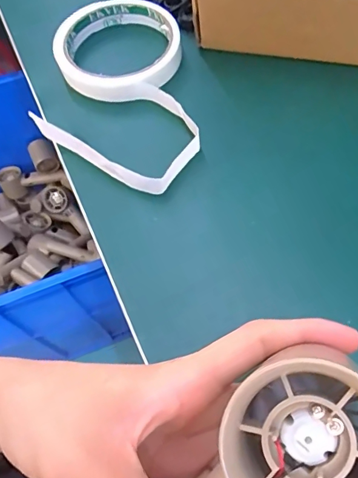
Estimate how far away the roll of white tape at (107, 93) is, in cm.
30.9
